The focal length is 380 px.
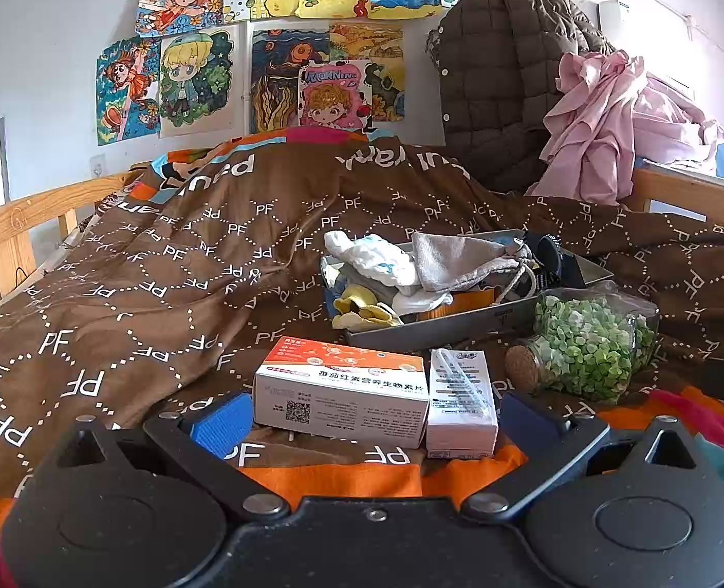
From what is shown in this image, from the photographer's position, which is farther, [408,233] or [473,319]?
[408,233]

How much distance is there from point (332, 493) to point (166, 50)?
1.407 m

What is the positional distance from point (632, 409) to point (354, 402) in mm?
251

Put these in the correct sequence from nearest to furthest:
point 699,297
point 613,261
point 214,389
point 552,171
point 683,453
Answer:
1. point 683,453
2. point 214,389
3. point 699,297
4. point 613,261
5. point 552,171

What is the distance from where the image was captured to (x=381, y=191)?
76.3cm

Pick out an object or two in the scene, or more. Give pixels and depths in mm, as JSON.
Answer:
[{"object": "small white carton", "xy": [462, 403], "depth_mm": 288}, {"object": "brown patterned quilt", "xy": [114, 306], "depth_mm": 347}, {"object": "grey tray", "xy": [438, 326], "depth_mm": 392}, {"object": "grey drawstring pouch", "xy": [462, 260], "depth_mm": 437}]

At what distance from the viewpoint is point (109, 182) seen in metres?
0.844

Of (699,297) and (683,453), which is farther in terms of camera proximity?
(699,297)

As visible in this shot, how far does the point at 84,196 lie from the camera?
704 millimetres

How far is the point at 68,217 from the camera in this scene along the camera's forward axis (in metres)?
0.628

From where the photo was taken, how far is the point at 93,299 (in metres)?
0.336

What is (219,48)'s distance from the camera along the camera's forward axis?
1.045 meters

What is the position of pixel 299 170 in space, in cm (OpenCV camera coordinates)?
(-13.7, -26.7, 79.9)

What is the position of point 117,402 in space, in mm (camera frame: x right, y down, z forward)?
(-183, 80, 237)

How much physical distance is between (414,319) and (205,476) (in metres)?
0.346

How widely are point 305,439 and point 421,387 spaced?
0.097 m

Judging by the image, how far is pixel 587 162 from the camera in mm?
625

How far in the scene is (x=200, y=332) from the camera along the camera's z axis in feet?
1.299
